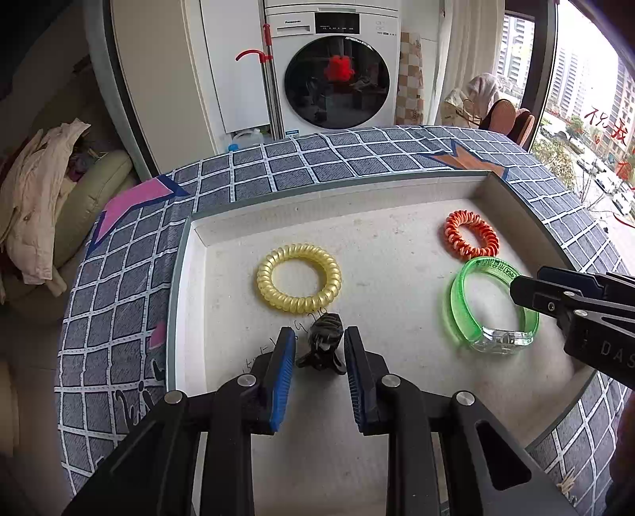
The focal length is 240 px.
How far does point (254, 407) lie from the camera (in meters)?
0.068

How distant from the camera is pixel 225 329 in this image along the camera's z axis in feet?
0.479

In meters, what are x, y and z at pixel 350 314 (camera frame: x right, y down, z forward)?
(0.019, 0.026, 0.148)

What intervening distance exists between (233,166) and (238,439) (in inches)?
11.54

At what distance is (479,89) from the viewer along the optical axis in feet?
1.956

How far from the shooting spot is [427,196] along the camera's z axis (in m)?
0.203

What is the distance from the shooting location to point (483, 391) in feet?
0.364

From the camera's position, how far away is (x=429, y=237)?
183mm

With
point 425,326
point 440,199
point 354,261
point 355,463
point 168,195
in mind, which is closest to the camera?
point 355,463

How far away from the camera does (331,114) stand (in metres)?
0.992

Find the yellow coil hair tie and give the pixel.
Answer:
[299,278]

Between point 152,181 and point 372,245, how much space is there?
12.34 inches

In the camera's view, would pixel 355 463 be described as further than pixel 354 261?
No

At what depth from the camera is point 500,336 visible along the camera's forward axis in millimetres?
116

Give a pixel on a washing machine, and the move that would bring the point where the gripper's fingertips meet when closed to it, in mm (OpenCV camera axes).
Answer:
(337, 68), offset (76, -929, 670)

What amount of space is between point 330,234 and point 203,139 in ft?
2.711

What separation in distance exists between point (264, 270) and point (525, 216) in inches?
9.26

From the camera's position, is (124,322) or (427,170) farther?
(427,170)

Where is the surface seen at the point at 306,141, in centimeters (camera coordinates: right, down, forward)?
(-1.8, -17.4, 29.5)

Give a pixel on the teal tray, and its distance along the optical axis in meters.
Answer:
(176, 278), 0.135 meters
